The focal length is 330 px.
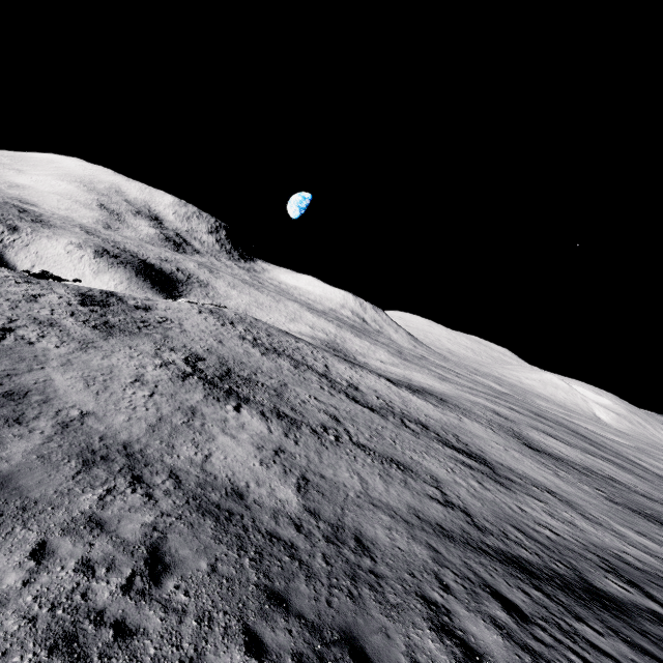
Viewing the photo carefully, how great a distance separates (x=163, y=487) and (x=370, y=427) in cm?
1636

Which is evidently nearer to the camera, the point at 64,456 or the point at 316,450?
the point at 64,456

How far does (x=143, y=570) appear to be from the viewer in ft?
20.4

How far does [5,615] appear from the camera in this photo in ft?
15.5

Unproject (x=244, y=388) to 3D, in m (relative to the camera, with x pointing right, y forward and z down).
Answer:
(-5.60, 21.47, 3.72)

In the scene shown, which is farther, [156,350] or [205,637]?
[156,350]

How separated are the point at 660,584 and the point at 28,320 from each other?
3453 centimetres

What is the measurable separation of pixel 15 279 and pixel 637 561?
1759 inches

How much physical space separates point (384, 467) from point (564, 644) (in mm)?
9325

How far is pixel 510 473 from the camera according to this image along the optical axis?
25922 millimetres

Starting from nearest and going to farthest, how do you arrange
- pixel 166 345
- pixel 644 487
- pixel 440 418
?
pixel 166 345 → pixel 440 418 → pixel 644 487

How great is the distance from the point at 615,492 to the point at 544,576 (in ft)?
110

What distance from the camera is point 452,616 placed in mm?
7801

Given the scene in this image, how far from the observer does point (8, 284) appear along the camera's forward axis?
24.7 metres

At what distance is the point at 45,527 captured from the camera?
21.5 feet

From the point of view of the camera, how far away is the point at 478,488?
19406 mm

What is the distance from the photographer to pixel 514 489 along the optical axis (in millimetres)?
21906

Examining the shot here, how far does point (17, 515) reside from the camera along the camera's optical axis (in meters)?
6.64

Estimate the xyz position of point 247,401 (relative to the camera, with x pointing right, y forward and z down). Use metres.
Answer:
(-4.89, 19.19, 4.05)

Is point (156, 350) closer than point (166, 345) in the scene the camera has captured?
Yes

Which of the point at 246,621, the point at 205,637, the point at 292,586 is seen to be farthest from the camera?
the point at 292,586

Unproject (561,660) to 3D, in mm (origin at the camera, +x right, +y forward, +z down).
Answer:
(5228, 7520, 7461)

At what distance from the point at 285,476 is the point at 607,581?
43.5ft
